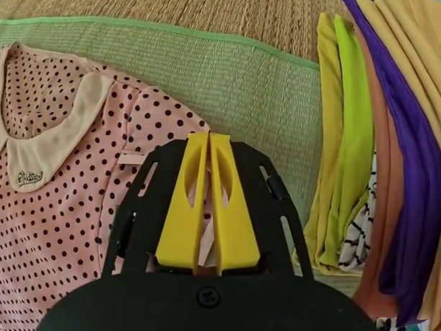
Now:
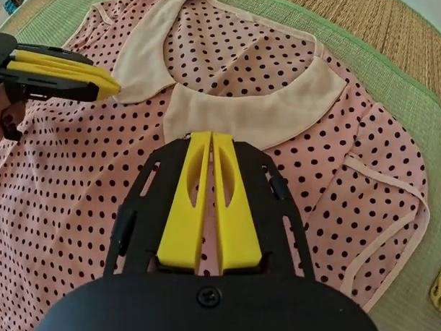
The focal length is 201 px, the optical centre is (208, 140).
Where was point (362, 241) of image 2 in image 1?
hidden
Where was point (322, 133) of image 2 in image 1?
[96, 139]
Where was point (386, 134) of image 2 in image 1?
[155, 117]
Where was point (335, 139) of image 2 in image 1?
[108, 142]
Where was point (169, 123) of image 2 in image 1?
[10, 170]
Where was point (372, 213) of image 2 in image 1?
hidden
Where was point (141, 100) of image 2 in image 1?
out of view
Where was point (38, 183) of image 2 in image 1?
out of view
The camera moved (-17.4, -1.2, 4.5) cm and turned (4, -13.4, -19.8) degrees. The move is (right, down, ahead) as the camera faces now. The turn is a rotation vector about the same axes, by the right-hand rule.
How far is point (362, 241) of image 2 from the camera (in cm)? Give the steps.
In image 1: hidden, so can't triangulate
Estimated depth ≈ 13.5 cm
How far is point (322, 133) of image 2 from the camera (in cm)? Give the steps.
In image 1: (96, 139)
Lens distortion: too large to triangulate
Estimated depth ≈ 17.5 cm
